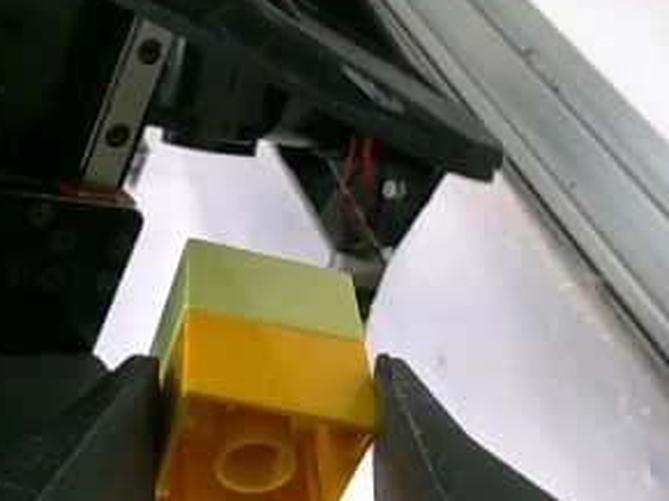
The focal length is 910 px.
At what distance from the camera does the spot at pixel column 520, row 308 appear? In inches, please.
About 17 inches.
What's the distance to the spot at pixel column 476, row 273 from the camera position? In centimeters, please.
Maybe 45 centimeters.
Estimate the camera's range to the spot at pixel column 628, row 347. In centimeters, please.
Close to 38 centimeters.
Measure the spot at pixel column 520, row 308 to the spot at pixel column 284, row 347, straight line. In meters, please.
roughly 0.30 meters
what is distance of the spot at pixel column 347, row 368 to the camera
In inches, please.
The camera is 6 inches from the spot at pixel column 347, row 368.
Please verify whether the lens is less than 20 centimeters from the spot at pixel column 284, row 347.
yes
